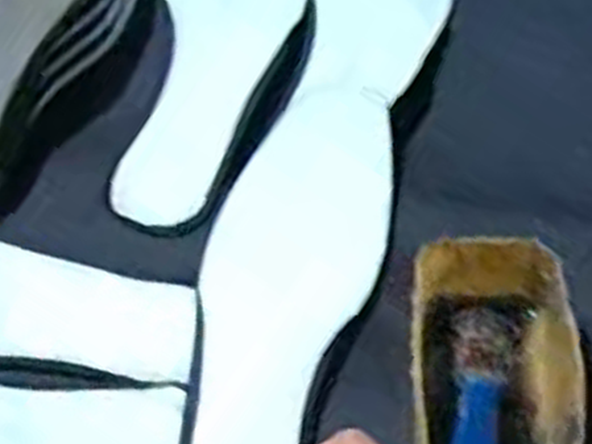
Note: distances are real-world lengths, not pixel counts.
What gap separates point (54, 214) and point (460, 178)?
0.23 metres

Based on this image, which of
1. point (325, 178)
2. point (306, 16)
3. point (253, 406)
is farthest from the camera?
point (306, 16)

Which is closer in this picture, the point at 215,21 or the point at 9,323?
the point at 9,323

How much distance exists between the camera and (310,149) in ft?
1.85

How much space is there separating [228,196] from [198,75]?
94 mm

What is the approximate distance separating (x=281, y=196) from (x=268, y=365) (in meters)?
0.10

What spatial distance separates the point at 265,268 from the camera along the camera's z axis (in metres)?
0.53

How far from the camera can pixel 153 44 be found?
25.23 inches

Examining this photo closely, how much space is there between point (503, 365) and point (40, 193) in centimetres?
27.5

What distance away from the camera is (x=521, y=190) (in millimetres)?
582

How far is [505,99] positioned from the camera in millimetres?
621

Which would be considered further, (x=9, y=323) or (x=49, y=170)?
(x=49, y=170)

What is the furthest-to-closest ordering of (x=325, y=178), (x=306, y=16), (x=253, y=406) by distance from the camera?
(x=306, y=16) > (x=325, y=178) > (x=253, y=406)

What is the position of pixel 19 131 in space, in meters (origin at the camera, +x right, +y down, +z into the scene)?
(-0.153, -0.050, 0.570)

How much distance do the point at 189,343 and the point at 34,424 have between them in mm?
87

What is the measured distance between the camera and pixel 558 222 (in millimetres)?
570

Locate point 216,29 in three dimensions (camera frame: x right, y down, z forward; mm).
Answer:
(-47, -116, 618)

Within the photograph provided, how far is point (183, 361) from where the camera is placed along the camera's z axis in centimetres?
50.8

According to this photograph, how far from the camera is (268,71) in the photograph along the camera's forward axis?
605 mm

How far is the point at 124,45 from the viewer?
0.63 metres

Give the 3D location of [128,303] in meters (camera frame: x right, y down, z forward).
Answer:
(-0.086, 0.042, 0.522)

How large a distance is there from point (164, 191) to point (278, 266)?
0.09m

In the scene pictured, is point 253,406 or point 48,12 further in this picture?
point 48,12
